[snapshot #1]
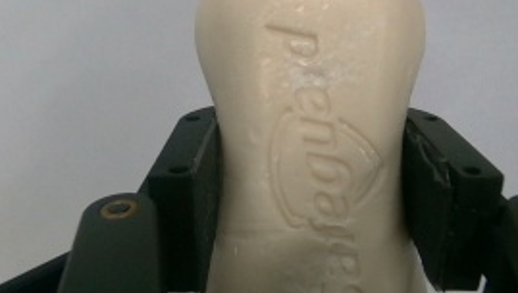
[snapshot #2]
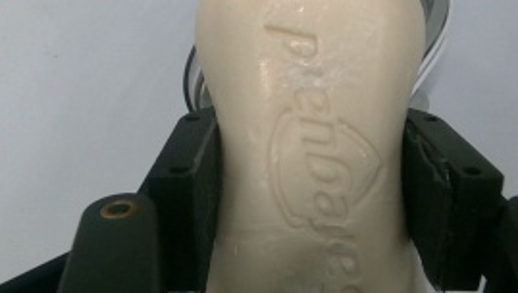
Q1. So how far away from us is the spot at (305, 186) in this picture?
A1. Somewhere near 3.3 inches.

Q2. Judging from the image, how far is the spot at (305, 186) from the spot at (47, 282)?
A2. Estimated: 1.9 inches.

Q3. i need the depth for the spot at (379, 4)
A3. 3.3 inches or so.

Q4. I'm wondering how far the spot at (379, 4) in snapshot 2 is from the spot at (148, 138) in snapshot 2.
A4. Roughly 7.0 inches in a straight line.

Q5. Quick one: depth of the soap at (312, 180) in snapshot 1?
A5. I'd estimate 3.3 inches.

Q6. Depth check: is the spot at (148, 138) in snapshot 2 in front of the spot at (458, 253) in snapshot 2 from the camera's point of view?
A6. No

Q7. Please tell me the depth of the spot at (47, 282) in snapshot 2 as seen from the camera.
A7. Roughly 2.8 inches from the viewpoint.

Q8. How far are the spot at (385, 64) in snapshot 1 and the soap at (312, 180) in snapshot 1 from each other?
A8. Just about 1.1 inches.

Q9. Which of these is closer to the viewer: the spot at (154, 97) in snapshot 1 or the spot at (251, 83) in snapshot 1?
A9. The nearer one is the spot at (251, 83) in snapshot 1.

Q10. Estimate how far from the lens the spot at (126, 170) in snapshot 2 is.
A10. Looks like 9.2 inches.

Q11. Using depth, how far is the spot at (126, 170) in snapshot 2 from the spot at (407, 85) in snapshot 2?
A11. That's roughly 7.1 inches.

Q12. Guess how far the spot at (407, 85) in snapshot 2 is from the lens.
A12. 3.5 inches.

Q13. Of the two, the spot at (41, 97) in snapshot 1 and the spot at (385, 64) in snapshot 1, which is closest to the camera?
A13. The spot at (385, 64) in snapshot 1 is closer.

